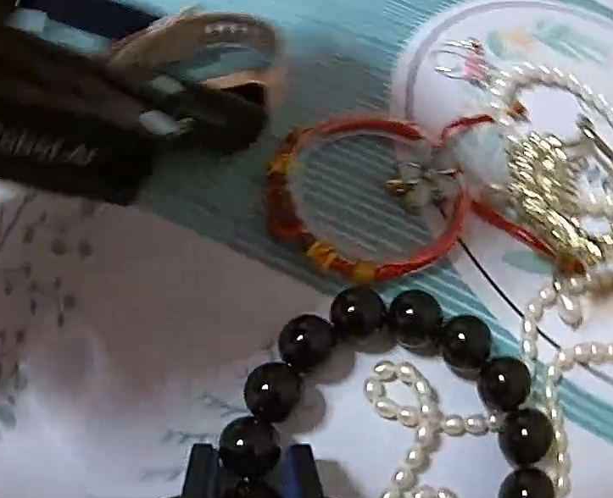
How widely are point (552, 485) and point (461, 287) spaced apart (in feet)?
0.231

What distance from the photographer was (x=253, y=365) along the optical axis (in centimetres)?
15.4

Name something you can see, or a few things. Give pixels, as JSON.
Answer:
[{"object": "black bead bracelet", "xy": [405, 419]}]

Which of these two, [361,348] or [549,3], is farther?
[549,3]

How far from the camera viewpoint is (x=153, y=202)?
0.587 ft

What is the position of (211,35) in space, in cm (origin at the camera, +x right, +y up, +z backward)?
(-3.7, 9.0, -20.1)

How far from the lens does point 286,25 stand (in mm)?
224

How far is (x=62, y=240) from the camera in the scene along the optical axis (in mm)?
172

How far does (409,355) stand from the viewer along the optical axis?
156 mm

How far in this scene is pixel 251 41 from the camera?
0.205m

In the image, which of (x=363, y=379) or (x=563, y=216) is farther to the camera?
(x=563, y=216)

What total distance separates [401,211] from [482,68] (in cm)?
9.2

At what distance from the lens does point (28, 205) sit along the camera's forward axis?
17.9 cm

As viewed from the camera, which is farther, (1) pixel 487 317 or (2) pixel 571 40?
(2) pixel 571 40

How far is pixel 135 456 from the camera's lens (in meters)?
0.139

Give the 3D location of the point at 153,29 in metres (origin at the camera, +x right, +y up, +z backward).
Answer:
(-0.057, 0.089, -0.186)

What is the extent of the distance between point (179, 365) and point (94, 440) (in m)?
0.036

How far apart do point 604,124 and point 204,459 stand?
21.7 centimetres
